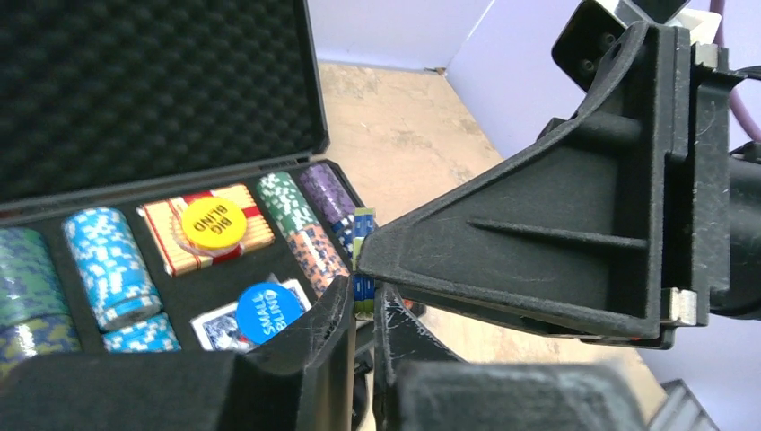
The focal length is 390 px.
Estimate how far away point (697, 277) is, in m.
0.103
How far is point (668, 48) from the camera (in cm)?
11.6
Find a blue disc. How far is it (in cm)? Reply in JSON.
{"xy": [267, 312], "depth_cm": 29.7}
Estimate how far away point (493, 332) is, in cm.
49.3
